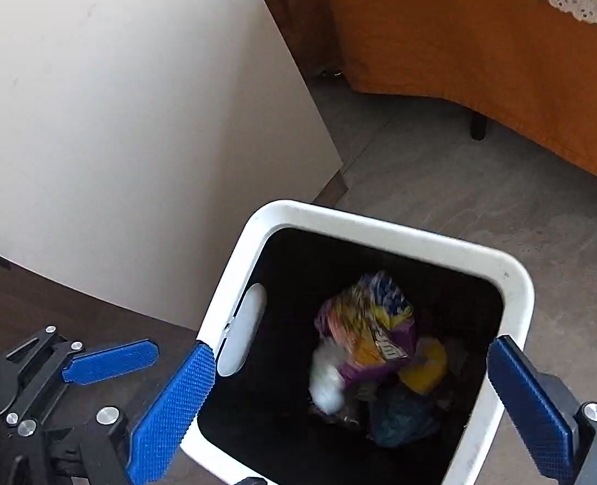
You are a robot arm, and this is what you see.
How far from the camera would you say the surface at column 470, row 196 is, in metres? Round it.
0.50 metres from the camera.

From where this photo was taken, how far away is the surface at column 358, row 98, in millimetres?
I'd say 678 millimetres.

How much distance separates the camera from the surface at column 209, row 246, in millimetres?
Somewhere near 399 millimetres.

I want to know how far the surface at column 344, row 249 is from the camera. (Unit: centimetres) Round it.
Roughly 25 centimetres.

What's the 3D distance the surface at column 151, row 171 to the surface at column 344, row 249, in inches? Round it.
The distance is about 8 inches.

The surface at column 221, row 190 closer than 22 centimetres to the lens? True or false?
false

